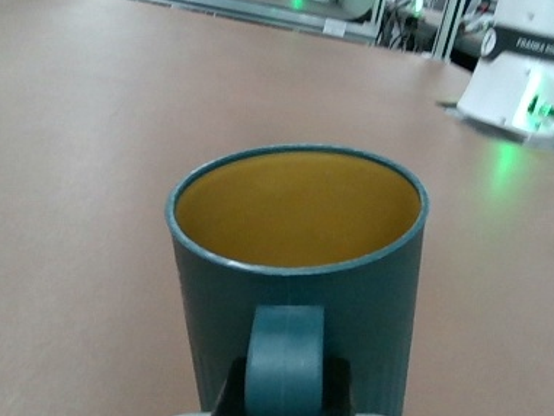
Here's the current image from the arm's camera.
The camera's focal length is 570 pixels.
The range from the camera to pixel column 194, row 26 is forty-seven inches.
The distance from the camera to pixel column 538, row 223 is twenty inches.
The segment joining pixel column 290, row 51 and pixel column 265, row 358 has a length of forty-two inches.
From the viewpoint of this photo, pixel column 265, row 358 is five inches away.
